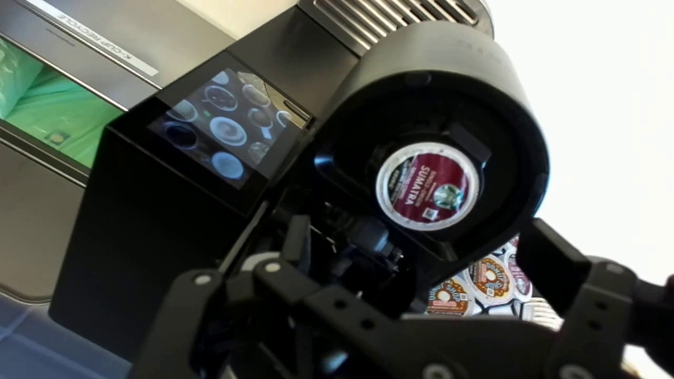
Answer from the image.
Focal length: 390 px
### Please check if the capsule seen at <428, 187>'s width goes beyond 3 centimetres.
yes

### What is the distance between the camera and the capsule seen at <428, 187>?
approx. 19.4 centimetres

